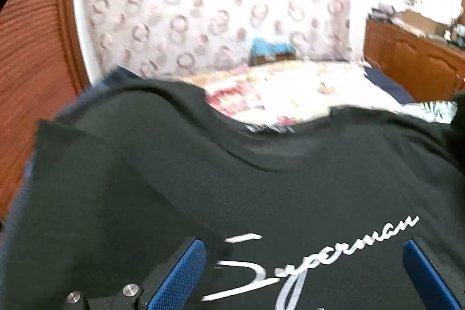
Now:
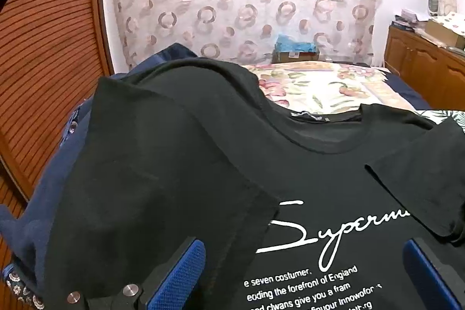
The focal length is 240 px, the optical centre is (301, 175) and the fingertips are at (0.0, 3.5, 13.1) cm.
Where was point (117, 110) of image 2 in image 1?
[52, 155]
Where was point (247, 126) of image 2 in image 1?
[191, 153]
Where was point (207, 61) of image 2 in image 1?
[148, 84]
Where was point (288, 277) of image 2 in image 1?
out of view
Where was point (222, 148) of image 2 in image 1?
[158, 185]
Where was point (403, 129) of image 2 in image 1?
[380, 132]
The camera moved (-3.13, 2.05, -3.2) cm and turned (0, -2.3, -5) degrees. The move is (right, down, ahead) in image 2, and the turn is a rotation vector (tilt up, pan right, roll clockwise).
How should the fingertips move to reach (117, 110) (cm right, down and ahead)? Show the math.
Match in image 1: (52, 155)
Lens distortion: too large to triangulate
Depth ≈ 13.4 cm
Right of the camera ≈ -13.7 cm
Down from the camera ≈ -4.8 cm
From the fingertips = (right, down, depth) - fingertips = (-13.7, -4.8, 13.4) - (0.0, 3.5, 13.1) = (-13.7, -8.3, 0.3) cm
Would the fingertips close on that exact spot? no
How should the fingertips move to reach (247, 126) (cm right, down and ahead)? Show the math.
Match in image 1: (191, 153)
Lens distortion: too large to triangulate
Depth ≈ 22.3 cm
Right of the camera ≈ -5.2 cm
Down from the camera ≈ -4.7 cm
From the fingertips = (right, down, depth) - fingertips = (-5.2, -4.7, 22.3) - (0.0, 3.5, 13.1) = (-5.2, -8.2, 9.2) cm
Would the fingertips close on that exact spot? no
